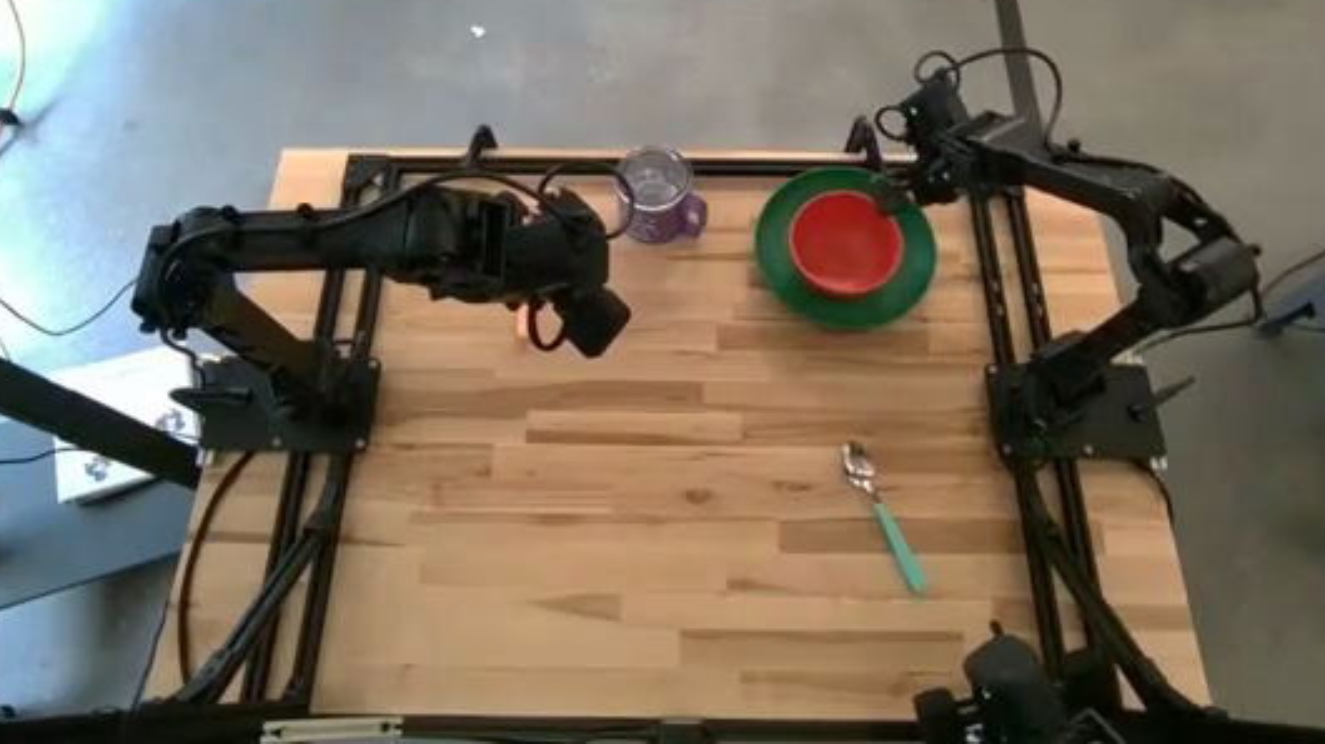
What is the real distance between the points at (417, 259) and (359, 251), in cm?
4.9
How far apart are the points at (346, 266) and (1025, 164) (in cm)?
65.8
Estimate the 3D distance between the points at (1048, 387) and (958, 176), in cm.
26.4
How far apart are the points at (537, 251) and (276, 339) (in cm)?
36.1
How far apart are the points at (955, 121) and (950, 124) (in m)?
0.009
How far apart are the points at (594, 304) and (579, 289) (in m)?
0.03
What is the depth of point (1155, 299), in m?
0.71
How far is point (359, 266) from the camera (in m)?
0.64
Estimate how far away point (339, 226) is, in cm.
62.8
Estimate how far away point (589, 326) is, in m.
0.76
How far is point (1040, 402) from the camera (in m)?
0.94
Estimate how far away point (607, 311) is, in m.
0.75
